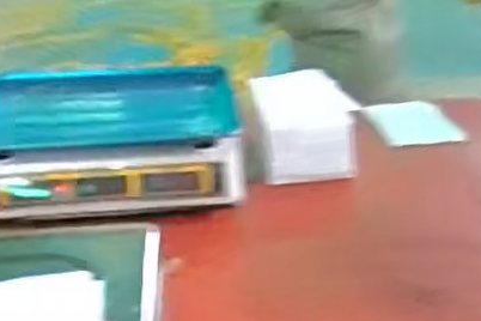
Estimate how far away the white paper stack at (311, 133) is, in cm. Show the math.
Opposite edges: (303, 69), (303, 182)
Real size ~ 15.4 cm
Apparent size = 182 - 69 = 113 px
Focal length ~ 790 px
Distance = focal length * real size / apparent size = 790 * 15.4 / 113 = 107.7 cm
